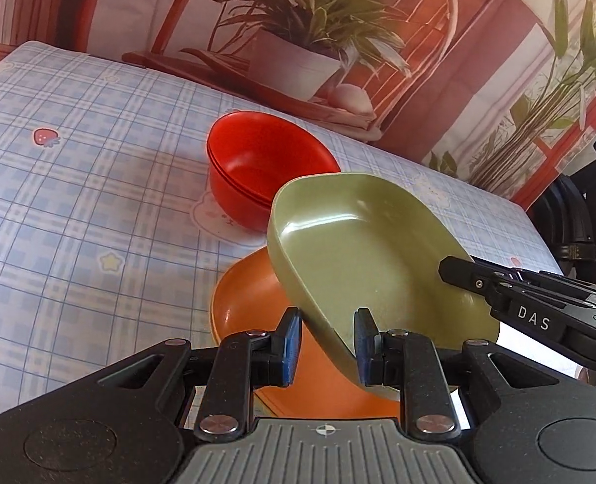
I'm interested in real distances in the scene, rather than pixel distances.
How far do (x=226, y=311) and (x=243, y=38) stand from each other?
422 millimetres

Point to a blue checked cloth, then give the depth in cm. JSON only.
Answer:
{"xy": [63, 216], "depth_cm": 23.1}

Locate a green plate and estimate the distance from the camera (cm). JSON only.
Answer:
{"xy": [367, 251], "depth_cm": 22.0}

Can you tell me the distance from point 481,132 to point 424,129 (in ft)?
0.421

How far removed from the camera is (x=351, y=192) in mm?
229

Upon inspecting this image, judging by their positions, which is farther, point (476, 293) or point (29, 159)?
point (29, 159)

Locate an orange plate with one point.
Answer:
(245, 305)

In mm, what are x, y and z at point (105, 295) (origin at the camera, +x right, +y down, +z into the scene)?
(-126, 36, 215)

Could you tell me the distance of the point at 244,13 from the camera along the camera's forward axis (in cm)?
44.1

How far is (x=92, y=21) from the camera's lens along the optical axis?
39.9 centimetres

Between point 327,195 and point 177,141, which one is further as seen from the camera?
point 177,141

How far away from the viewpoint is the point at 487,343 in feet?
0.295

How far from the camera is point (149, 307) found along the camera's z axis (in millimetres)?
226

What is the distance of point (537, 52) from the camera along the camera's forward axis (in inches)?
19.57

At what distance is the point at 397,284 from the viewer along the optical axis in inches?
8.48

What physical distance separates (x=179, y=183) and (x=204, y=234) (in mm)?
58

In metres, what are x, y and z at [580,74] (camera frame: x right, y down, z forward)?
(0.572, -0.340, 0.525)

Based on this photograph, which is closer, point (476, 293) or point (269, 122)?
point (476, 293)

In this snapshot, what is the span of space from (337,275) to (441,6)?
48.6 cm

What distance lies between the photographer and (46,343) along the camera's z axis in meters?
0.176
